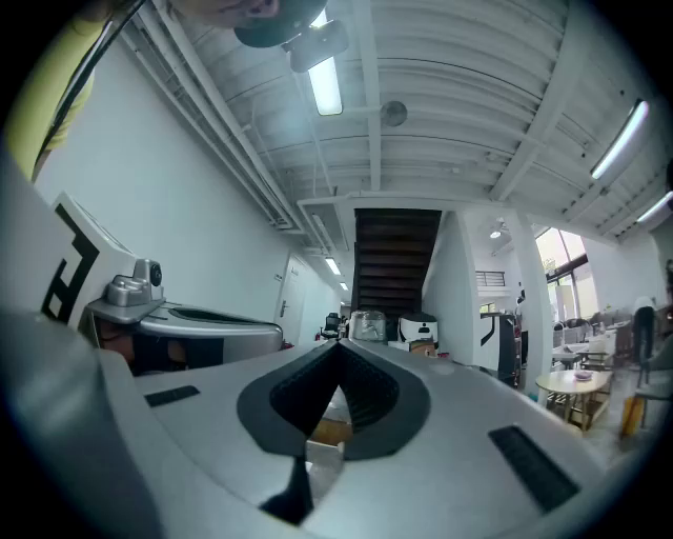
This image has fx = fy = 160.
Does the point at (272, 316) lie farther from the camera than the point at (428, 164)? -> Yes
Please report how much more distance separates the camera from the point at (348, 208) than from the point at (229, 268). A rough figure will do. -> Approx. 0.4 m
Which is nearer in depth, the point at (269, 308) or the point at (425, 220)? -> The point at (425, 220)
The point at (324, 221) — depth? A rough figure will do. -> Approx. 2.7 m
